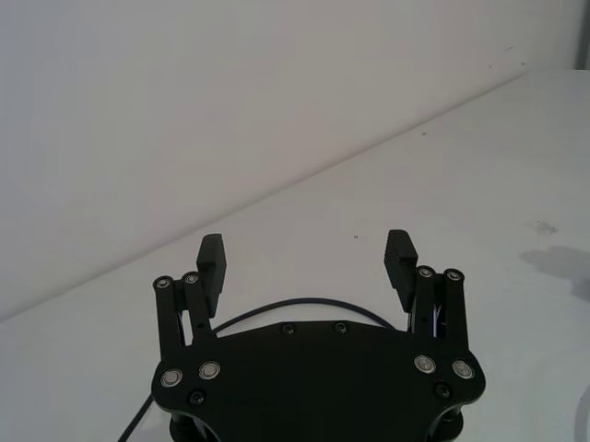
Q1. Tell me whether the surface at (51,126) is closer to the camera than the surface at (403,248). True or false?
A1. false

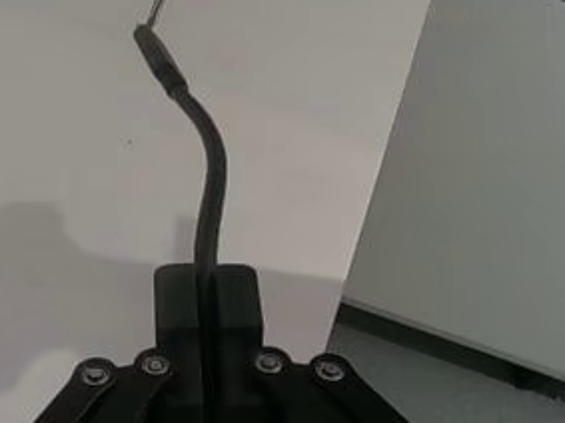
Q2. Tell me whether the surface at (432,112) is closer to the camera than the surface at (186,206). True or false?
A2. false

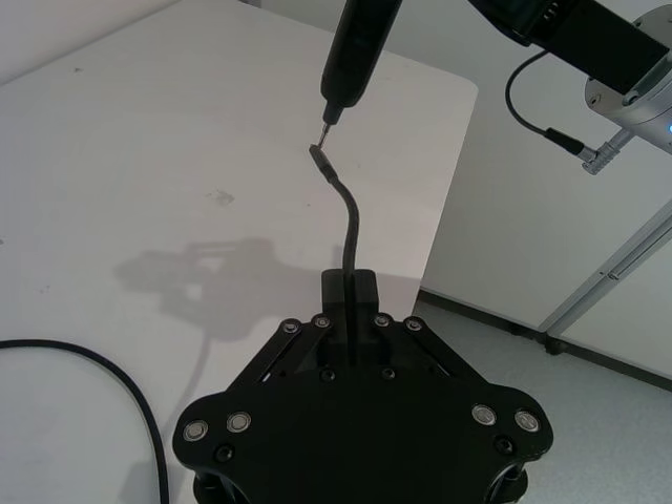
Q3. Tell me whether the surface at (613,456) is closer to the camera than the surface at (164,74). True or false?
A3. false

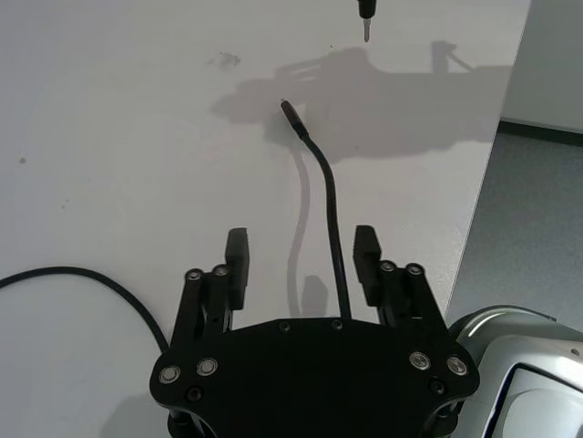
Q4. Tell me whether the surface at (152,286) is closer to the camera than the white table at (109,137). True or false?
A4. true

